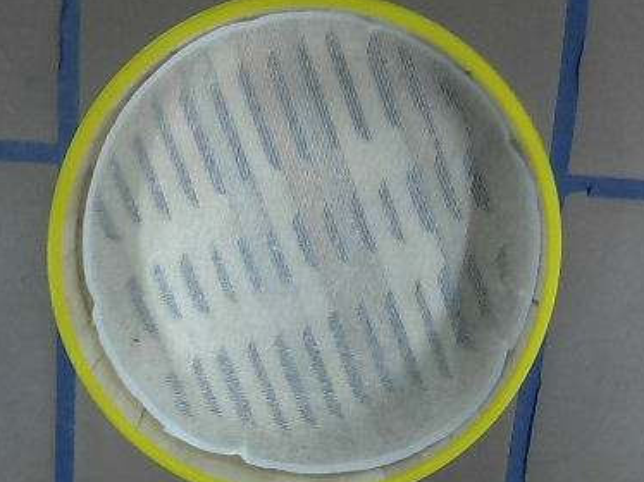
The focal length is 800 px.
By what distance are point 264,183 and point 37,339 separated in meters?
0.146

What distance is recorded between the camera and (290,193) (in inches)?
14.74

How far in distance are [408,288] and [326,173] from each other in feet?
0.224

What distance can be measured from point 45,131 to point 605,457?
33.2cm

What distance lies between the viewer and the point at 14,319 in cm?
39.9

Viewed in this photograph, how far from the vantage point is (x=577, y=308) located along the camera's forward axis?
0.410 m

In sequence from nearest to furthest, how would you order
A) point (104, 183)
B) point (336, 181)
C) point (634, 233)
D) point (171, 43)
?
point (171, 43) < point (104, 183) < point (336, 181) < point (634, 233)

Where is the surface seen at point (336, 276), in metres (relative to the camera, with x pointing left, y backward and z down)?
(-0.007, -0.382, 0.017)

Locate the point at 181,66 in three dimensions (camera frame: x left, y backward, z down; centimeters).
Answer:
(6.2, -35.5, -7.7)

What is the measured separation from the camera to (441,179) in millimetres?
375

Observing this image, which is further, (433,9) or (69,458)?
(69,458)

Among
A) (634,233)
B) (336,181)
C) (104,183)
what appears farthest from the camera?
(634,233)

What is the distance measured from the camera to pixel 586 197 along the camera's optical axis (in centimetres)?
40.0

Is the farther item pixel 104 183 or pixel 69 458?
pixel 69 458

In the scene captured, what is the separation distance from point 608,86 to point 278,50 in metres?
0.159

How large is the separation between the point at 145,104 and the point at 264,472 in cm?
17.9

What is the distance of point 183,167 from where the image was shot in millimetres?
369

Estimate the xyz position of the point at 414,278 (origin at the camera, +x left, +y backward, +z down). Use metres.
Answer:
(-0.044, -0.384, 0.018)

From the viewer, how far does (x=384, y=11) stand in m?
0.333

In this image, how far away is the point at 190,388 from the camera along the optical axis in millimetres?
386

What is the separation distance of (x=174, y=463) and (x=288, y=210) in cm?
12.8

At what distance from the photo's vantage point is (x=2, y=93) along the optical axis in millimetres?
380
